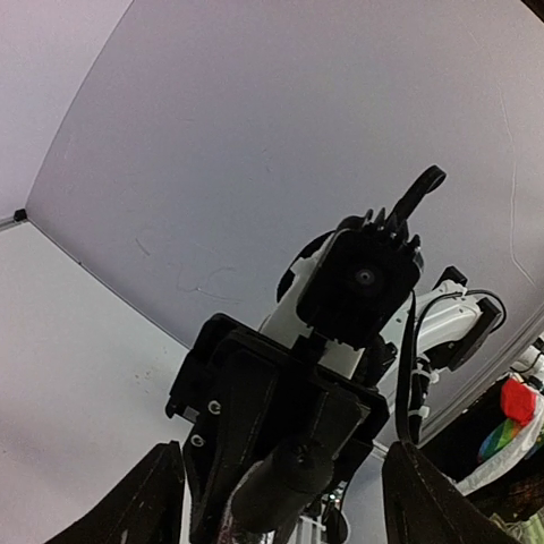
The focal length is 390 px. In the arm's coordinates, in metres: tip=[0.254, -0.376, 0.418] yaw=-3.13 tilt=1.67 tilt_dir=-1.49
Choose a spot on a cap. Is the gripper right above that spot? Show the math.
Cap: pixel (298, 476)
Where the gripper would land: (230, 512)
Error right in the picture ~ -0.002 m
Error up in the picture ~ -0.012 m, after correcting for the viewing angle (in raw pixels, the point is above the landing spot)
Picture right, in the arm's axes = (cos(yaw), sin(yaw)) = (cos(-3.13), sin(-3.13)) = (-1.000, -0.012)
Picture up, in the arm's axes = (-sin(yaw), cos(yaw)) = (0.012, -1.000)
Move = error right * picture right + error up * picture up = -0.002 * (-1.000, -0.012) + (-0.012) * (0.012, -1.000) = (0.002, 0.012) m
Target = tip + move = (0.254, -0.376) + (0.002, 0.012) = (0.256, -0.364) m
Distance to move = sqrt(0.002**2 + 0.012**2) = 0.012 m
Lined up (within 0.02 m)? 0.012 < 0.02, so yes
